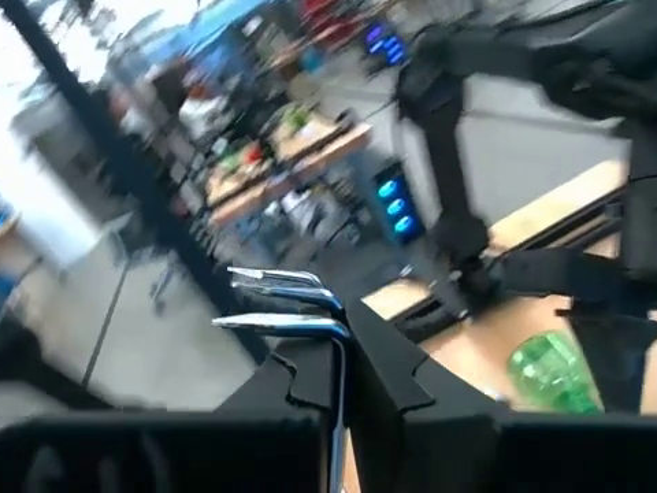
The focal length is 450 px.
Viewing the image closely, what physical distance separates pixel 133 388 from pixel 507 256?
276.8 centimetres

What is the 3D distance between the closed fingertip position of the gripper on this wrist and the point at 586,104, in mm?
277

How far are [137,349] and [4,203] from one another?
9.192ft

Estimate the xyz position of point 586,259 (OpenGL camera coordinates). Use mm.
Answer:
(141, -7, -253)

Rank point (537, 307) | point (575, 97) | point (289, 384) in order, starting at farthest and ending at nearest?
1. point (537, 307)
2. point (575, 97)
3. point (289, 384)

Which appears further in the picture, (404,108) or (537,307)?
(537,307)

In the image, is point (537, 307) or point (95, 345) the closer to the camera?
point (537, 307)

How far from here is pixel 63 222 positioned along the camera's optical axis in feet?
15.364

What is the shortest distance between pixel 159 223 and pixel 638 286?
502 mm

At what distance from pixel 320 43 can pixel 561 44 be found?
409.9cm

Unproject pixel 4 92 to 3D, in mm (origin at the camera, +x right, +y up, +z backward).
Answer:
(-3108, 1478, -3995)

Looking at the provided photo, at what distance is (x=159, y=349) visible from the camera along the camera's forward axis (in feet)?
9.250

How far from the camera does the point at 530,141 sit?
3.001 m

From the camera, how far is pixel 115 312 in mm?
3693

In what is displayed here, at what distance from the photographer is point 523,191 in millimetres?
2573

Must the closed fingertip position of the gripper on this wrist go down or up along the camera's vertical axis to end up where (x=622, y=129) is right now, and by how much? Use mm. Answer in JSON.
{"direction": "up", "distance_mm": 95}

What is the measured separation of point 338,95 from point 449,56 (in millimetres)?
3603

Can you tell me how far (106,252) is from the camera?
16.519 ft

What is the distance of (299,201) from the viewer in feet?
10.907

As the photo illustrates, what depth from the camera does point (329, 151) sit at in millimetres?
1885

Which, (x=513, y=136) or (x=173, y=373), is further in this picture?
(x=513, y=136)

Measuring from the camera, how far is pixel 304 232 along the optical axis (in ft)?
9.767

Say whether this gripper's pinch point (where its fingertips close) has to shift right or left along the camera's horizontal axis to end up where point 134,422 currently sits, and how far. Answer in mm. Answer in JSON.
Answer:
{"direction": "left", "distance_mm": 17}

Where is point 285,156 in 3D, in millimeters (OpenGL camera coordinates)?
(-203, 414, -2038)

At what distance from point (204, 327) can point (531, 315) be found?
2410 millimetres

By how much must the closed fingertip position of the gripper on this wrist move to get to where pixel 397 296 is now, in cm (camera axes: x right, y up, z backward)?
(12.8, -7.8, -75.4)

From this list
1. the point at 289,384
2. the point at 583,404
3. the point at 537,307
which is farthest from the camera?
the point at 537,307
